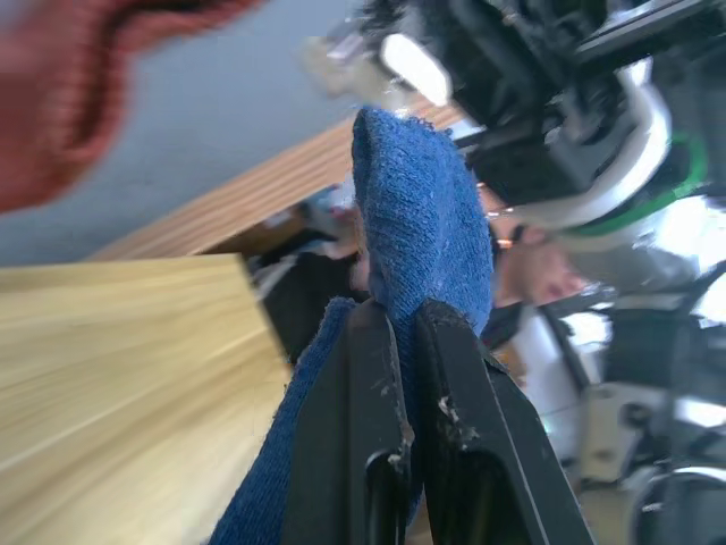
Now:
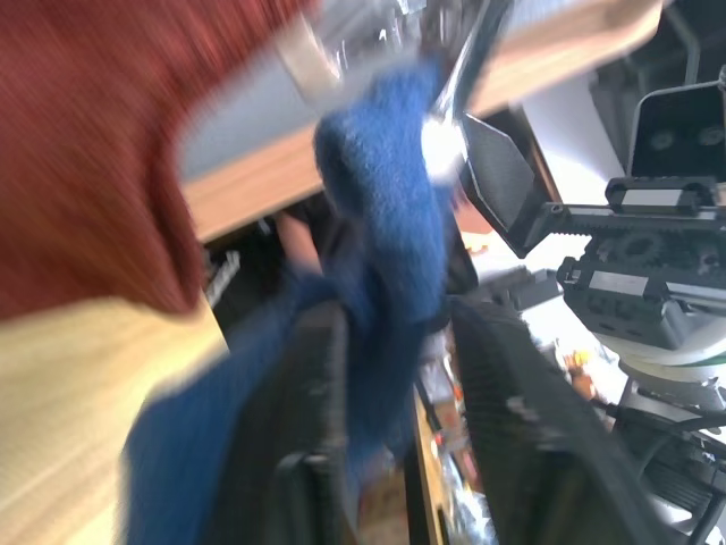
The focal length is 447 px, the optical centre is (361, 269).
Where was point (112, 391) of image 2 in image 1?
[172, 344]
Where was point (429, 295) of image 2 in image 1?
moved
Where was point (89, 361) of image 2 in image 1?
[153, 318]
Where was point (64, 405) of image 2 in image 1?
[135, 349]
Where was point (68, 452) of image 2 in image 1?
[140, 384]
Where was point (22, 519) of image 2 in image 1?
[109, 424]
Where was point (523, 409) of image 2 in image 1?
on the gripper
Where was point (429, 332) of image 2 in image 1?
on the gripper
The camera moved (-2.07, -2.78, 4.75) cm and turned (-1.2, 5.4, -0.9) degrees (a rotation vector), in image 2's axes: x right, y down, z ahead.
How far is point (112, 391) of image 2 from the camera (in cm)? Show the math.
Same point in image 1: (172, 344)
Lens distortion: small
With the camera's turn undone = (172, 344) rotated by (1.2, -5.4, 0.9) degrees = (120, 334)
Parallax in y = 334 - 391 = -57 px
Pixels from centre = 334 - 269 = 65 px
Depth = (focal length * move down - pixels from centre * move ahead) / parallax = (447 * (-2.78) - 65 * 4.75) / (-57) = (-1242.66 - 308.75) / (-57) = -1551.41 / (-57) = 27.2 cm
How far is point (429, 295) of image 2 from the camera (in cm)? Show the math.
Same point in image 1: it moved, so can't triangulate
Estimated depth: about 9.4 cm
